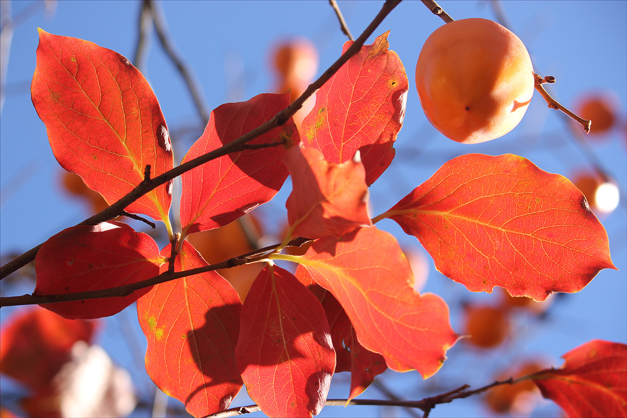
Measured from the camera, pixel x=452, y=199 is 29 cm away.
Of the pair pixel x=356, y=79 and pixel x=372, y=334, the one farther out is pixel x=356, y=79.
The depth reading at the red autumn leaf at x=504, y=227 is 29 cm.
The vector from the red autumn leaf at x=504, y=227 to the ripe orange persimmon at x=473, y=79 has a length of 8 cm.
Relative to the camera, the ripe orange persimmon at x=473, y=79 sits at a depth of 29 cm.
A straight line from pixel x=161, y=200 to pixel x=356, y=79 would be 12 cm long.
